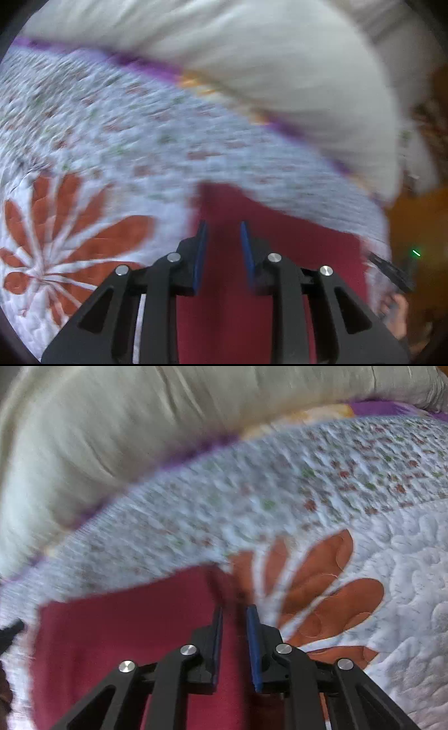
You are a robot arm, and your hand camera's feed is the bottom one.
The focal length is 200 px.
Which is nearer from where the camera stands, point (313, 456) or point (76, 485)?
point (313, 456)

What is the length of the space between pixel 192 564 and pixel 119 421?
0.218 metres

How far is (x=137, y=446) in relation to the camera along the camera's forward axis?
9.64 inches

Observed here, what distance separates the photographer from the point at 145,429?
0.226 metres

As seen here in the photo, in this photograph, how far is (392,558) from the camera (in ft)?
0.344

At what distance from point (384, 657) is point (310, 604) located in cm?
6.7

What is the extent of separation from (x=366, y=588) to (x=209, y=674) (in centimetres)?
10.9

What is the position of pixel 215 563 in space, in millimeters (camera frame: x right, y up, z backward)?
(-7, -14, -184)

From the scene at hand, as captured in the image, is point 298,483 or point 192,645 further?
point 298,483

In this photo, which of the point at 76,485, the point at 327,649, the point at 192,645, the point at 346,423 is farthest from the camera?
the point at 76,485

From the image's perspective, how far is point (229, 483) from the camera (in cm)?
21.6

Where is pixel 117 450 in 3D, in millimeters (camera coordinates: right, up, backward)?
(-156, 144, -240)

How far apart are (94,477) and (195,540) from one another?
22.3cm

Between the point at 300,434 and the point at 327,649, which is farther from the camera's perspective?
the point at 300,434

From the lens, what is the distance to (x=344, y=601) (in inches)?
4.38

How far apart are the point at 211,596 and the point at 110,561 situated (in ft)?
0.623

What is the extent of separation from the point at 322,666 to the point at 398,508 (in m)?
0.150

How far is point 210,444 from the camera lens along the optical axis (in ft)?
0.881

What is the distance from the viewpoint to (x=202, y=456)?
0.868 ft

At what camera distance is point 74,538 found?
33.4 centimetres

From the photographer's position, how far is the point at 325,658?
106 millimetres

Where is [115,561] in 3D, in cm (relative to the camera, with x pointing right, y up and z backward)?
(-15.4, -1.7, -25.7)

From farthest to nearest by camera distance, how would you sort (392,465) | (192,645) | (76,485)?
(76,485) → (392,465) → (192,645)
